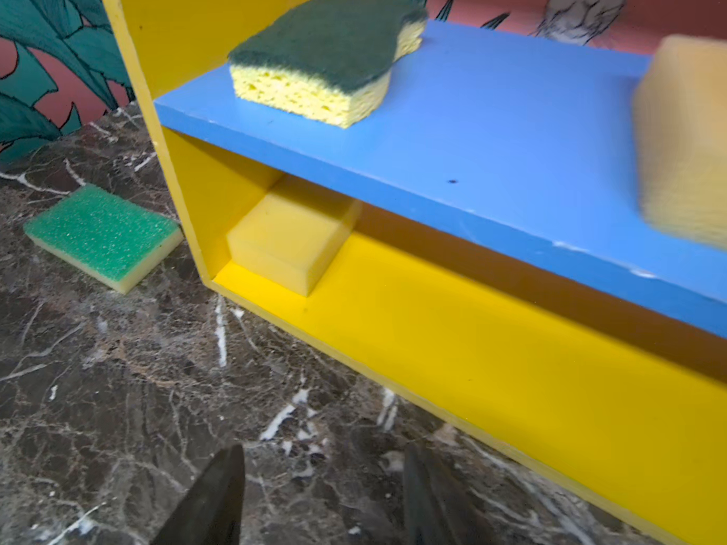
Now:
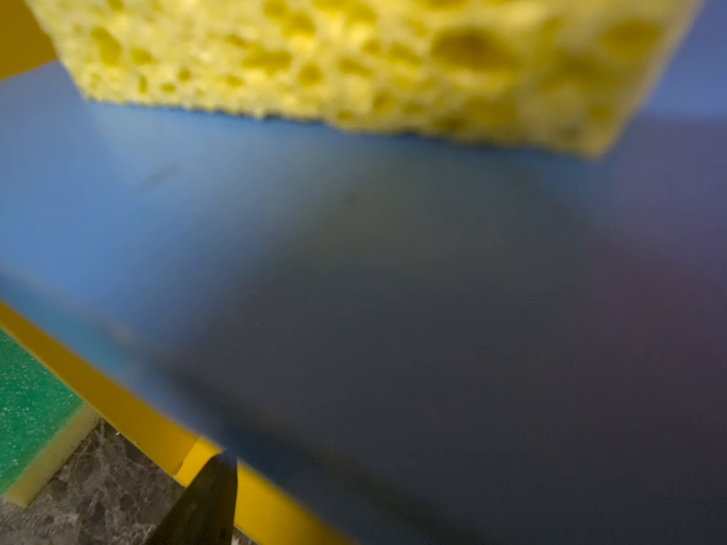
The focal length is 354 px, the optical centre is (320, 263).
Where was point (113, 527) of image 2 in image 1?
[176, 304]
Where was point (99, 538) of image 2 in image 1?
[170, 308]
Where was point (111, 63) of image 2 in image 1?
[250, 90]
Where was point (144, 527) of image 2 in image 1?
[194, 305]
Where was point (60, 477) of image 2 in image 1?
[142, 284]
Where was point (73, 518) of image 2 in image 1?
[153, 300]
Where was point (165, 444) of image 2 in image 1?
[211, 259]
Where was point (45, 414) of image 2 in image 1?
[137, 248]
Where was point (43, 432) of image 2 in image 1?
[136, 256]
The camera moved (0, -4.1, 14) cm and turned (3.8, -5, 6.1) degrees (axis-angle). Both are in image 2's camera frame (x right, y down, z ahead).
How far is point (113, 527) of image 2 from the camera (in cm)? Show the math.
Match in image 1: (176, 304)
Lens distortion: small, but non-square pixels can throw off triangulation
Depth by eye ~ 14.3 cm
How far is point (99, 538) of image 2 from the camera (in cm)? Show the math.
Match in image 1: (170, 308)
Lens distortion: small, but non-square pixels can throw off triangulation
Depth by eye ~ 14.1 cm
